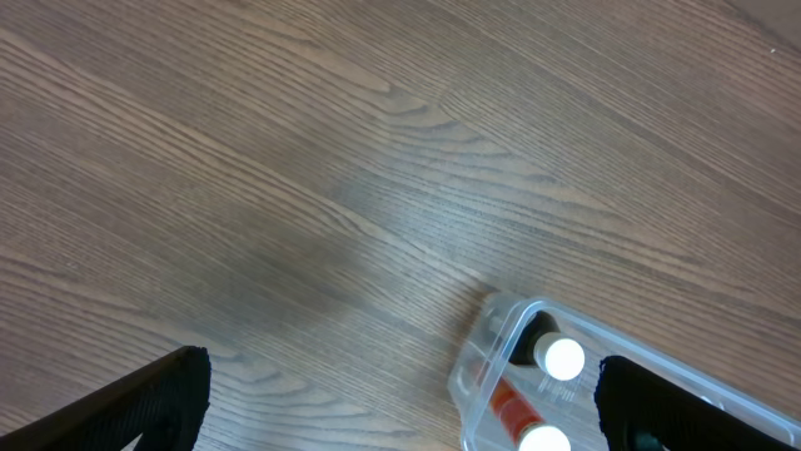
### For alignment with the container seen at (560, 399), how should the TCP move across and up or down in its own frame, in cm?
Move 16.0 cm to the right and 26.4 cm down.

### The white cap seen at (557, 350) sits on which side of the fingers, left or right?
The white cap seen at (557, 350)? right.

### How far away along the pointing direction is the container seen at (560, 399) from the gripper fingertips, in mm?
221 mm from the fingertips.

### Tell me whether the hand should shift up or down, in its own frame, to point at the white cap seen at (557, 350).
It's down in the gripper's frame.

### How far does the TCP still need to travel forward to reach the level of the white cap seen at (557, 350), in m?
0.148 m.

